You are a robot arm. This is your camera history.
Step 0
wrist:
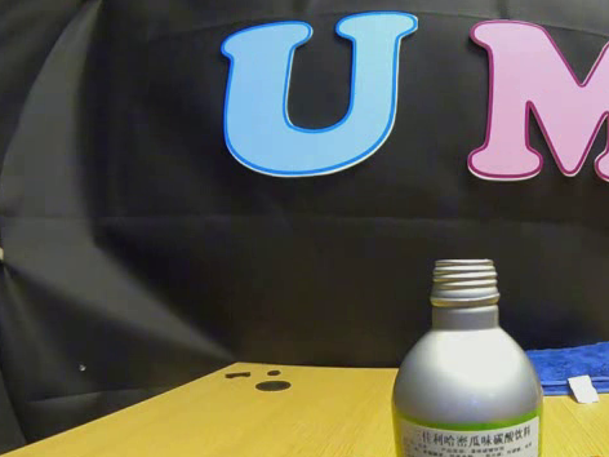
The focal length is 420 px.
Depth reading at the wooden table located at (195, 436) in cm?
40.4
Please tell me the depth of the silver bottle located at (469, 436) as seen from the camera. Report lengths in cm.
11.7
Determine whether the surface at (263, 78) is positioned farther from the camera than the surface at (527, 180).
Yes.
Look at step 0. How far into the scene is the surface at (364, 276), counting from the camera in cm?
59.9
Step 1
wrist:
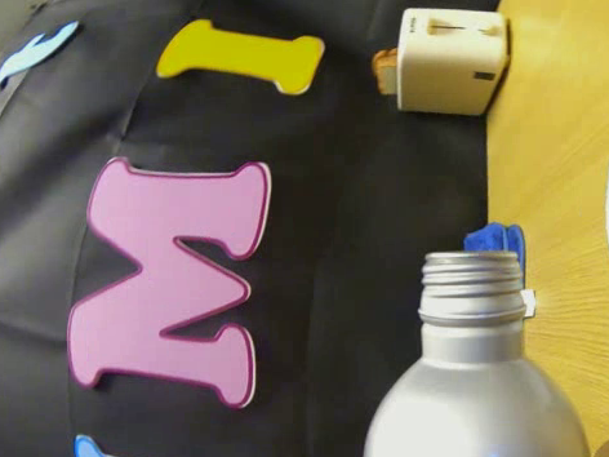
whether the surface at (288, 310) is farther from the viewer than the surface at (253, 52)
No.
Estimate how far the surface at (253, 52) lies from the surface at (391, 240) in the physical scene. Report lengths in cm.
43.3
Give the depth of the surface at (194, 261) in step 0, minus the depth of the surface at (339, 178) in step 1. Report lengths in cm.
9.7
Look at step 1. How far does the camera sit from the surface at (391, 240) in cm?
53.9
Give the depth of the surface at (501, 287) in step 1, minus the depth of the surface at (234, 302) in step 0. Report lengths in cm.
-58.0
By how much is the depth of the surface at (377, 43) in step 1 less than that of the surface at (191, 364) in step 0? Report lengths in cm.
9.2
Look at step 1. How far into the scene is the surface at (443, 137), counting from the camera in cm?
59.2
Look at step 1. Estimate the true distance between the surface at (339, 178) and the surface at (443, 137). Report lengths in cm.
17.6
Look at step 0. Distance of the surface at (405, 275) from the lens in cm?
58.0
